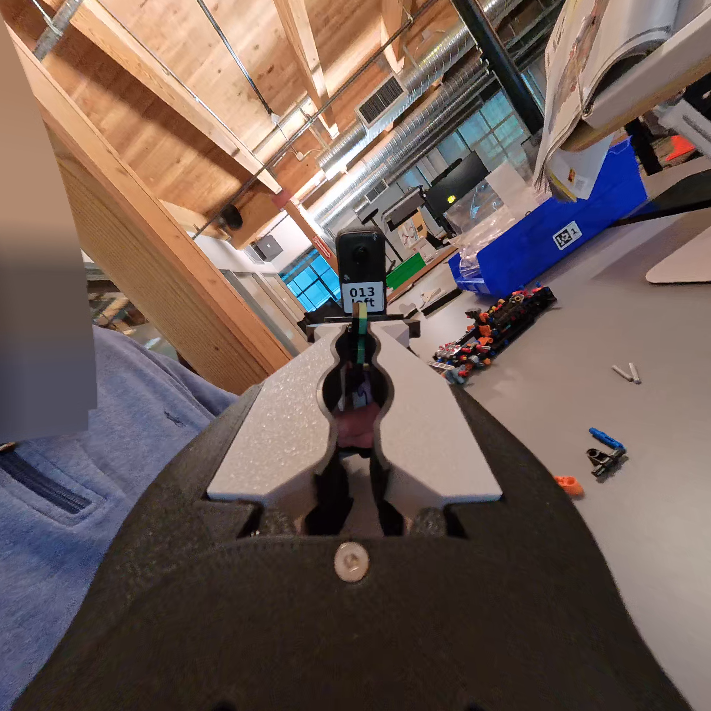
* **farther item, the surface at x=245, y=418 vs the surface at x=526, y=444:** the surface at x=526, y=444
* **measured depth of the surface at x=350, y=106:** 457.5 centimetres
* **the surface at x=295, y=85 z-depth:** 378.0 centimetres
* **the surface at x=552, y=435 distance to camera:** 23.4 centimetres
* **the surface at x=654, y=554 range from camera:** 14.0 centimetres
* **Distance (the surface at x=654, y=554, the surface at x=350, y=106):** 591.4 centimetres
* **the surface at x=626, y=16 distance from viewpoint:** 22.1 centimetres
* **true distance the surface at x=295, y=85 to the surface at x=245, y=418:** 510.3 centimetres
